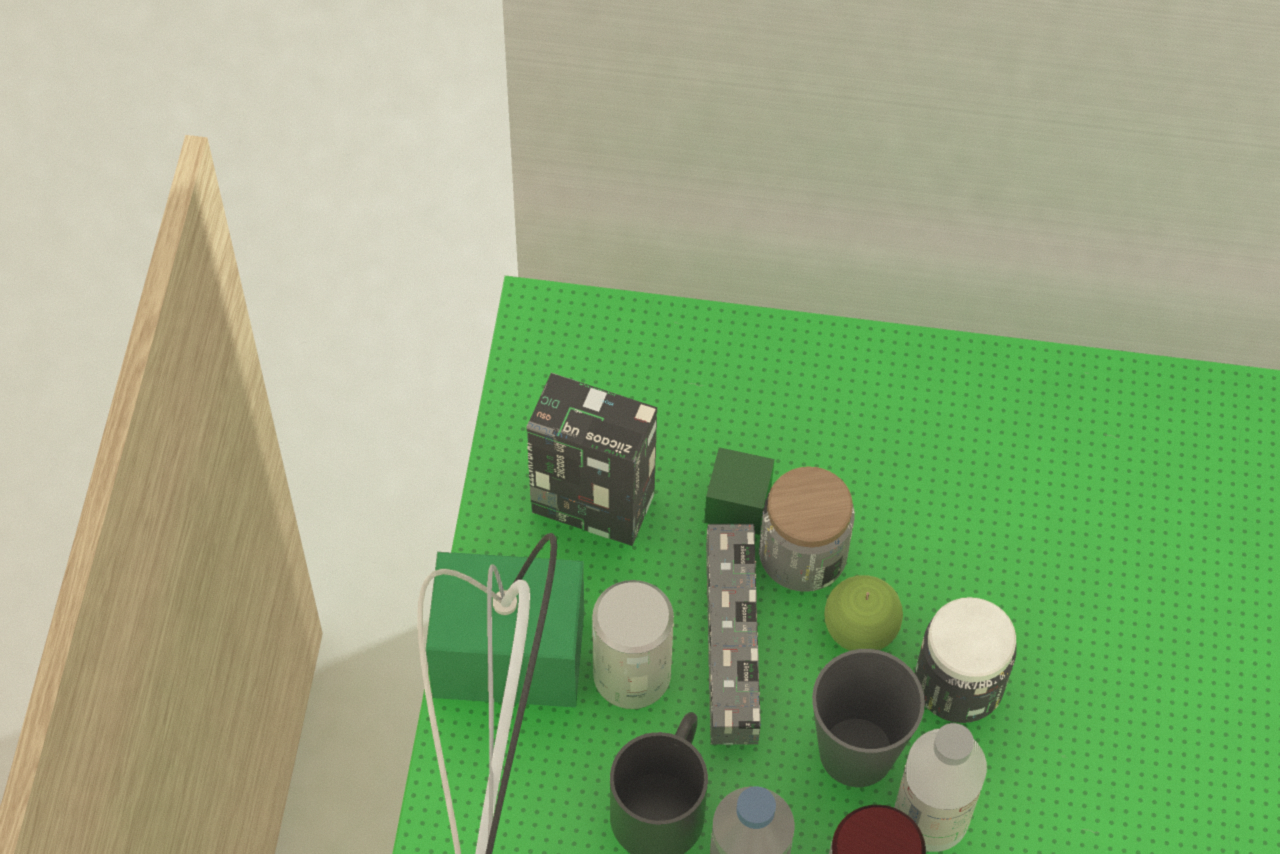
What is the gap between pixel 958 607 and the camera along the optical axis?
2.114 metres

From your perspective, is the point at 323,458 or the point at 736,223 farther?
the point at 323,458

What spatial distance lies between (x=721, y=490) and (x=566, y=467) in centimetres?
14.5

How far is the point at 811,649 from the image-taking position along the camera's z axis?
7.222 feet

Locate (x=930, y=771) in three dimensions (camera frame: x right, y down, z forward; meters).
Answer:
(0.228, 0.270, 2.007)

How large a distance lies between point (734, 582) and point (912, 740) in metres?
0.201

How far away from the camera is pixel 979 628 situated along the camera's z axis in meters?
2.105

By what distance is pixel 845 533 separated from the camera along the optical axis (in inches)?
85.27

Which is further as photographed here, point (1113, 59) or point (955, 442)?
point (955, 442)

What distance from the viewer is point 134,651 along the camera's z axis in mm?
2243

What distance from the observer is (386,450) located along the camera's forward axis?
3319mm

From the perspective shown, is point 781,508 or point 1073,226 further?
point 1073,226

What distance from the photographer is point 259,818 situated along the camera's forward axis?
2.924 meters

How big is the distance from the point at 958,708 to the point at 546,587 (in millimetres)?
478

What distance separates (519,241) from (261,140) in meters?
1.123

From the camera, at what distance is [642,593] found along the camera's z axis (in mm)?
2091

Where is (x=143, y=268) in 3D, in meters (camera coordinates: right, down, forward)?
(-0.669, -0.214, 3.452)

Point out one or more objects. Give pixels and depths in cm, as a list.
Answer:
- block [738, 489]: 222.0 cm
- cup [865, 714]: 215.8 cm
